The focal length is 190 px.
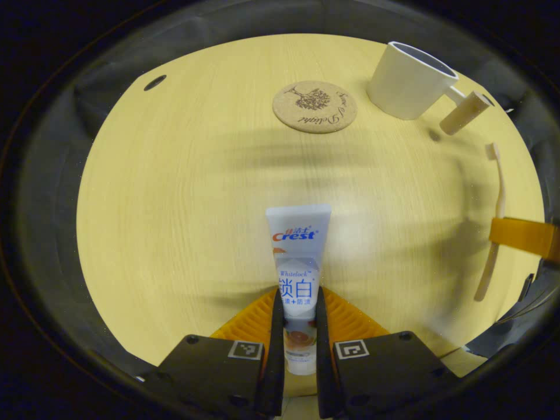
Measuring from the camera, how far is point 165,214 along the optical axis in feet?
0.58

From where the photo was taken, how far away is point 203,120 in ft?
0.62

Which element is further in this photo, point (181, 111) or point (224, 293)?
point (181, 111)

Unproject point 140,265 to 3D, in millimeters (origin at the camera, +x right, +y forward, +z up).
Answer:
(-173, 173, -75)

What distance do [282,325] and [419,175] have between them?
20.7 cm

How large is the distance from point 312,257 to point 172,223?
0.494 ft

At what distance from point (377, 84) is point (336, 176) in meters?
0.15

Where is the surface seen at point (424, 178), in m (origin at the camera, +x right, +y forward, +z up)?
(0.160, 0.160, 0.042)

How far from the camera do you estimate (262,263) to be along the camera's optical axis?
162mm

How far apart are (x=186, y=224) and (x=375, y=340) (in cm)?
18.8

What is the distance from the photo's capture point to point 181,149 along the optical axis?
7.35 inches

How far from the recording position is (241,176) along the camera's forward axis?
0.574 feet

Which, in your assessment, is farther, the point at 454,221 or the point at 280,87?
the point at 280,87

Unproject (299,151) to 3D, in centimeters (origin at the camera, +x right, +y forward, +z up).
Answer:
(1.8, 17.4, 6.5)

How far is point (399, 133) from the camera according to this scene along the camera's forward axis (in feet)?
0.56

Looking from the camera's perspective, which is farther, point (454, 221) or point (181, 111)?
point (181, 111)

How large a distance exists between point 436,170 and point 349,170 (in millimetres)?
119

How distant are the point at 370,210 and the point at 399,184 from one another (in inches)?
1.89

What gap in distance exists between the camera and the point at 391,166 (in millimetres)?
165

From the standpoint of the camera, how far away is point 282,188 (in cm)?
17.0

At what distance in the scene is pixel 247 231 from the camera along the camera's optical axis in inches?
6.58
